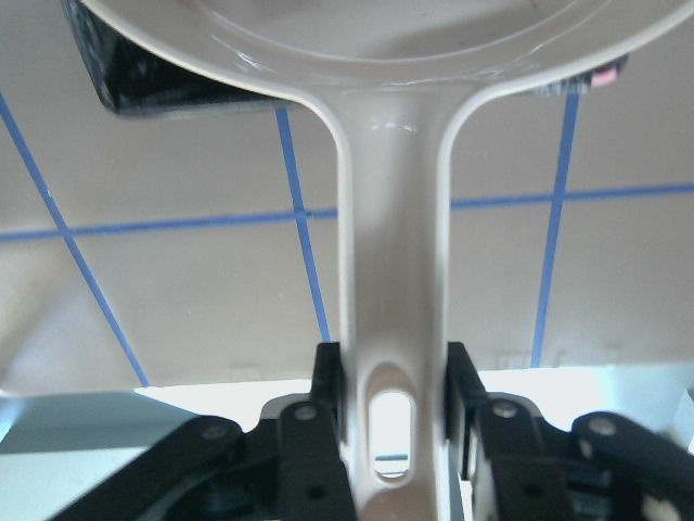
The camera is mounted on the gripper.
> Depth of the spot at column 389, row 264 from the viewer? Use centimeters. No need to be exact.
15 centimeters or so.
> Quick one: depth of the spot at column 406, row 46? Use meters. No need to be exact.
I'd say 0.19 meters.
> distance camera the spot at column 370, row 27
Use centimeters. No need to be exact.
Maybe 18 centimeters.
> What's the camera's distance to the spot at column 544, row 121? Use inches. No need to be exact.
It's roughly 17 inches from the lens.
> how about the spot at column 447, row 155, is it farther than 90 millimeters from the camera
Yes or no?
yes
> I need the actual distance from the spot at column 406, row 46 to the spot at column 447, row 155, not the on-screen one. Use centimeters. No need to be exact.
Roughly 7 centimeters in a straight line.
